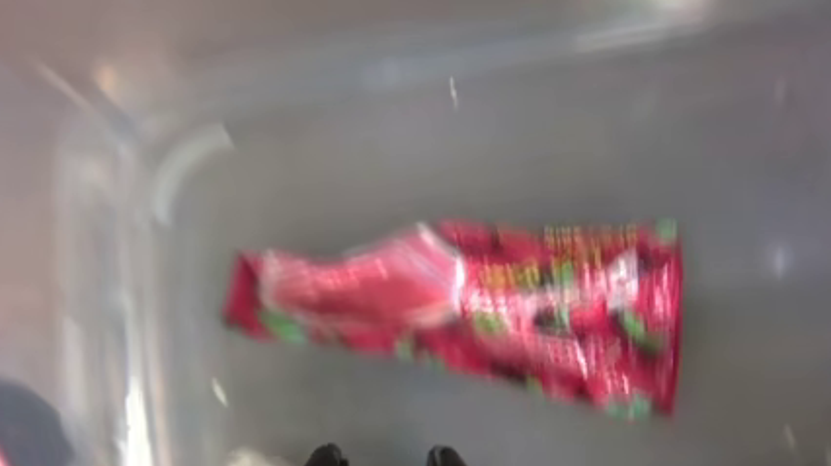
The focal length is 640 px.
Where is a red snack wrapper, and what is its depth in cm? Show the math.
Pixel: (469, 314)
Opposite edges: (225, 316), (679, 321)
Size in the image = sqrt((679 - 225)^2 + (321 - 316)^2) = 454 px
Physical size ≈ 13.8 cm
Distance = focal length * physical size / size in the image = 640 * 13.8 / 454 = 19.5 cm
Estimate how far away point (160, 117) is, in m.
0.213
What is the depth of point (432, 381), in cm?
19.5
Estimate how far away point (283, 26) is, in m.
0.217
